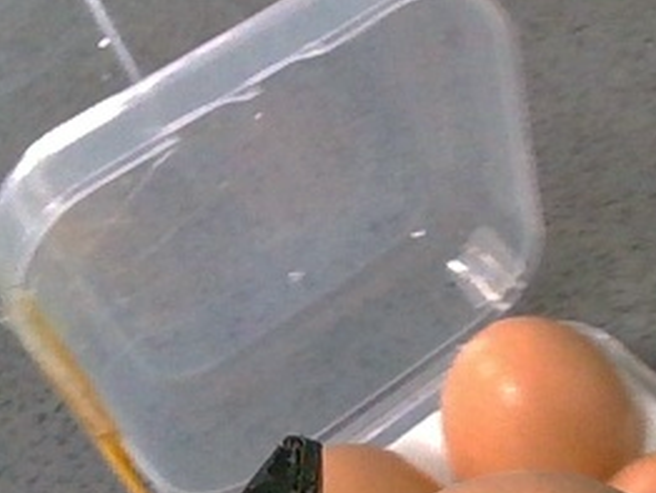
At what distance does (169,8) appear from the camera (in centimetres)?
50.0

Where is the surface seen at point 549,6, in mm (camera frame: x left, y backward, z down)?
(-90, -397, -97)

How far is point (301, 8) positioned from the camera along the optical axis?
0.167 meters

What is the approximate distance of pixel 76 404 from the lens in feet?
0.582

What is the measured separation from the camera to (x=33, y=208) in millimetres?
156

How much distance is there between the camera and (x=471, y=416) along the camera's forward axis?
0.202 m

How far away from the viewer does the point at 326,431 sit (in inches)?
9.17

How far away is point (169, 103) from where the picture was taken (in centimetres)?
16.1

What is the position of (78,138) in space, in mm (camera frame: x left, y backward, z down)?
(39, -160, -17)

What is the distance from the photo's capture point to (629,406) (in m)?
0.204

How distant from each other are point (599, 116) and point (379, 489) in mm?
194

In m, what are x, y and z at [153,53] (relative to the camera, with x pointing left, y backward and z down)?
(0.079, -0.469, -0.089)

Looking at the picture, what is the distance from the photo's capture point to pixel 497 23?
17.2 centimetres

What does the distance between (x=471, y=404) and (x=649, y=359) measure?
79 millimetres
